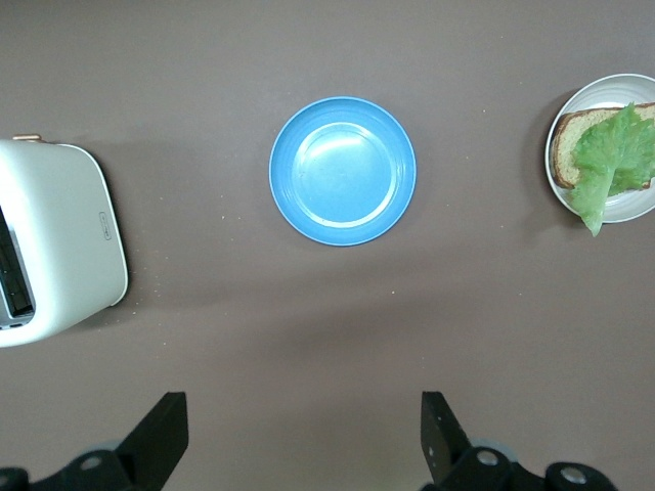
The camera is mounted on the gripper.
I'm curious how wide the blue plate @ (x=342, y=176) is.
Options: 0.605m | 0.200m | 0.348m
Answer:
0.200m
